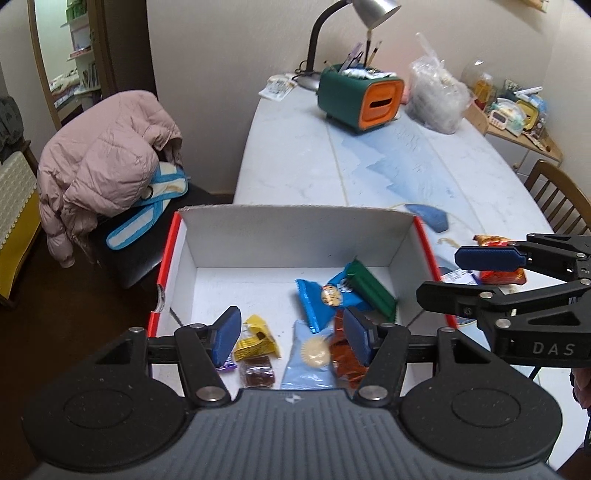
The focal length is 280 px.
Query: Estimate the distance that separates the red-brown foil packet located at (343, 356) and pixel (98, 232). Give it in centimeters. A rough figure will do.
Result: 84 cm.
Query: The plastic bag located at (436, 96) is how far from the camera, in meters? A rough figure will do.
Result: 0.62 m.
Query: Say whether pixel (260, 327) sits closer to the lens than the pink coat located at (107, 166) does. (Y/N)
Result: Y.
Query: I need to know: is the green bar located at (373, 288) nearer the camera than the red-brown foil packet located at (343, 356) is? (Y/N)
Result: N.
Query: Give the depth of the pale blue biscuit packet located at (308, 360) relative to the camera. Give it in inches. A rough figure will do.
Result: 11 in.
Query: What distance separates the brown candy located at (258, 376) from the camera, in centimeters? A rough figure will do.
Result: 26 cm.
